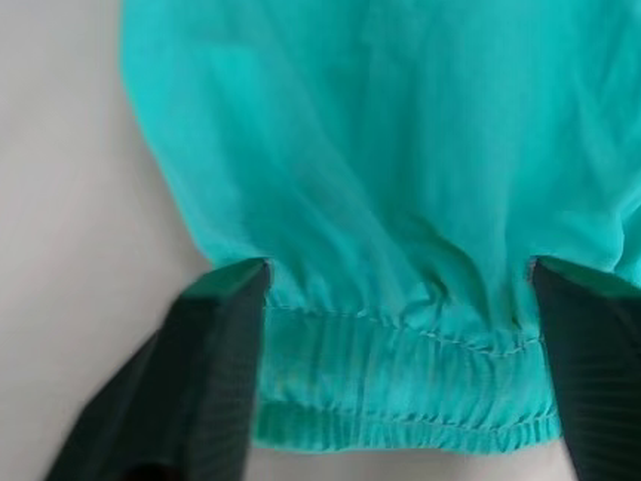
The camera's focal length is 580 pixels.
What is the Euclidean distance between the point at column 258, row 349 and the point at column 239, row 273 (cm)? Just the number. 1.3
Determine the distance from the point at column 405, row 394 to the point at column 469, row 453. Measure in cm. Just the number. 1.6
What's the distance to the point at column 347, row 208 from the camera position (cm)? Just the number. 11.3
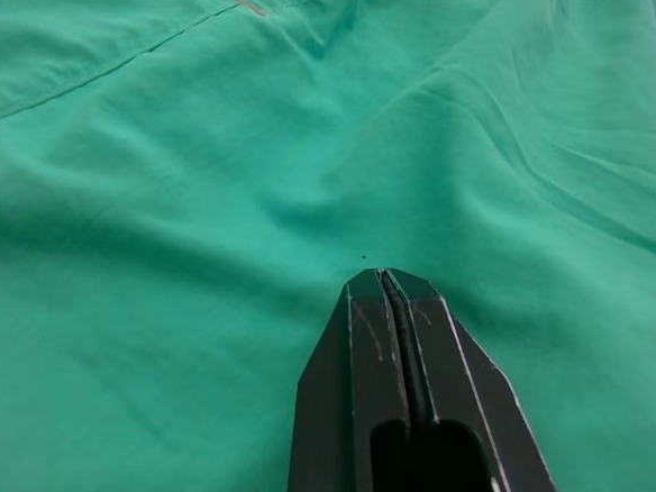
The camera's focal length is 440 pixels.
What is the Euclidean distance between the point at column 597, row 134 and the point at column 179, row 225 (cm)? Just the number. 11.7
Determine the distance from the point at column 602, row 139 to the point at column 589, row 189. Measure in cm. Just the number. 2.1
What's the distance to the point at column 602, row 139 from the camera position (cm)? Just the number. 12.4
